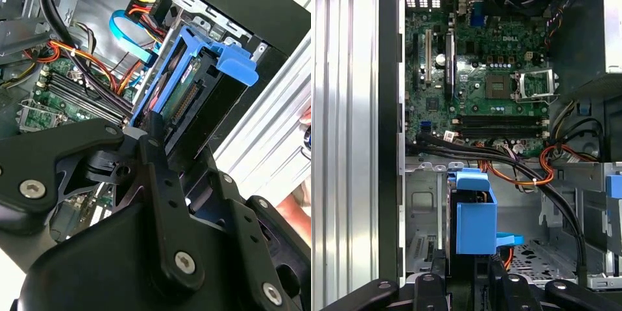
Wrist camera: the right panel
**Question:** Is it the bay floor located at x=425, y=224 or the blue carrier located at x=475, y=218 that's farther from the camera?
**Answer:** bay floor

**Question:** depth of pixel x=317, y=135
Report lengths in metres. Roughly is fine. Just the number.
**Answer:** 0.42

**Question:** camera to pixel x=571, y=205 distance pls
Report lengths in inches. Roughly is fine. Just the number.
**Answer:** 14

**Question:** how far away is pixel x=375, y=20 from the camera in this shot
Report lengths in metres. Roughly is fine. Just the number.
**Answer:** 0.43

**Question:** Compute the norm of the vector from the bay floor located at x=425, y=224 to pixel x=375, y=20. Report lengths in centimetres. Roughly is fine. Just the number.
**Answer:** 36

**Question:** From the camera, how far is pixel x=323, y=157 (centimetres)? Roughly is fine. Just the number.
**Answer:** 41

